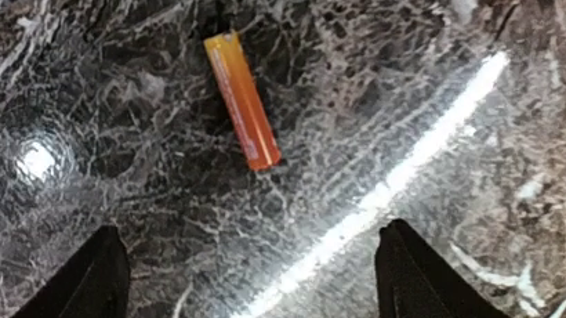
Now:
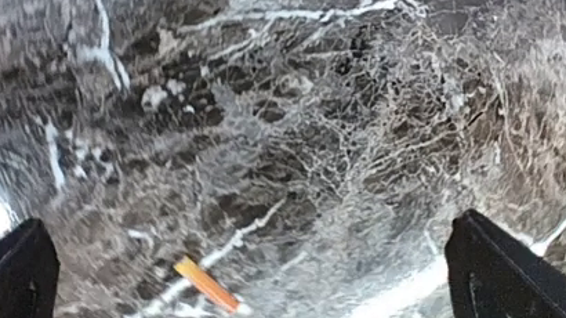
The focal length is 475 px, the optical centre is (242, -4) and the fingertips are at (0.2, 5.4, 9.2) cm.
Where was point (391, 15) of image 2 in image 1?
out of view
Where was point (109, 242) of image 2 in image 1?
out of view
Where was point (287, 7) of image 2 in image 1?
out of view
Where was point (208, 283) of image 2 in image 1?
out of view
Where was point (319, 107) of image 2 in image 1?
[192, 119]
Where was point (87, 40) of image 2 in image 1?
out of view
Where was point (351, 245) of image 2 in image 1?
[330, 312]
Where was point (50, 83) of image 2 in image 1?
out of view
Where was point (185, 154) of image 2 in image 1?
[14, 261]
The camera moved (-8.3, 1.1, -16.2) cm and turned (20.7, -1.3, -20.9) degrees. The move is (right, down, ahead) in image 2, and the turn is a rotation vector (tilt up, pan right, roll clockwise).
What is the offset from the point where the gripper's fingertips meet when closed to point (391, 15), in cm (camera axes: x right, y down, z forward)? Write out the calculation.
Match in image 1: out of view, so can't triangulate
Depth by eye ~ 31.7 cm
Right of the camera ~ 10.3 cm
Down from the camera ~ 1.4 cm
Offset = (right, down, depth) - fingertips = (10.3, 1.4, 31.7) - (0.2, 5.4, 9.2) = (10.1, -4.0, 22.5) cm
Is that point where the fingertips would close? no
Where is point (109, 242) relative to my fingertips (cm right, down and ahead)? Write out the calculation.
Match in image 1: out of view, so can't triangulate
Depth by eye ~ 24.0 cm
Right of the camera ~ -7.6 cm
Down from the camera ~ 14.1 cm
Offset = (right, down, depth) - fingertips = (-7.6, 14.1, 24.0) - (0.2, 5.4, 9.2) = (-7.8, 8.7, 14.8) cm
Is that point where the fingertips would close? no
